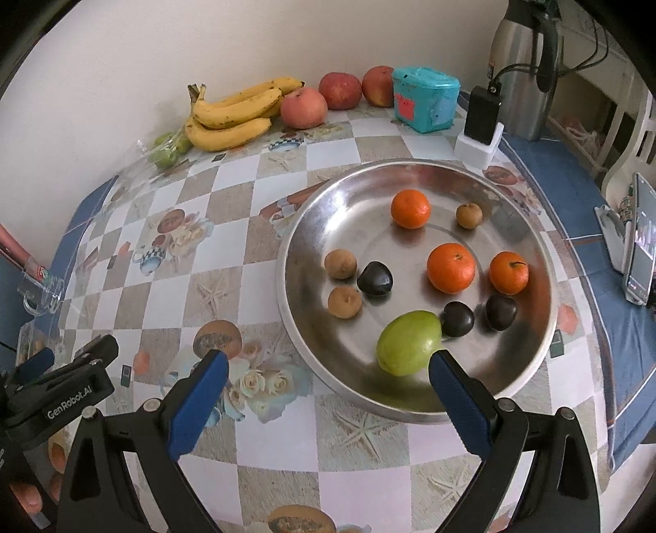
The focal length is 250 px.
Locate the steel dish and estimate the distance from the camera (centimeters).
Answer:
(311,328), 18.0 centimeters

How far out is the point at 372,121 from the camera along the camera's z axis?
1.060 ft

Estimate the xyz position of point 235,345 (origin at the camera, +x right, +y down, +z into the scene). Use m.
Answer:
(-0.079, 0.055, 0.202)

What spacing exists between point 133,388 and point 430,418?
0.28 m

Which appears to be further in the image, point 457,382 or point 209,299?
point 209,299

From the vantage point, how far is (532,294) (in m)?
0.16

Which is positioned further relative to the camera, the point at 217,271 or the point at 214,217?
the point at 214,217

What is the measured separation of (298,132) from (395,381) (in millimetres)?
356

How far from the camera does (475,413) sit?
6.4 centimetres

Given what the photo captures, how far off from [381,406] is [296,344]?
0.07 m

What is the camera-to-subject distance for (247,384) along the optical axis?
18.4 centimetres

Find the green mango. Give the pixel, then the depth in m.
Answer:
(408, 342), 0.149 m

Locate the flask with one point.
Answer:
(520, 69)

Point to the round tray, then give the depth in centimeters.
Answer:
(413,406), 13.6 centimeters

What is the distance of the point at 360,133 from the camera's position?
12.17 inches

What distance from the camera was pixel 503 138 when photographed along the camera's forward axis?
0.28 metres

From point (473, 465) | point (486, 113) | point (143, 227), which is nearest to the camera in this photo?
point (473, 465)

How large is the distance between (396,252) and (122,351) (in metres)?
0.32

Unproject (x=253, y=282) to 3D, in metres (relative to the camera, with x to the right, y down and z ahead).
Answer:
(-0.069, 0.001, 0.228)

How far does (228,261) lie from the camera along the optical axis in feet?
0.80

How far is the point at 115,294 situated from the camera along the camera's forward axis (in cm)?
26.1
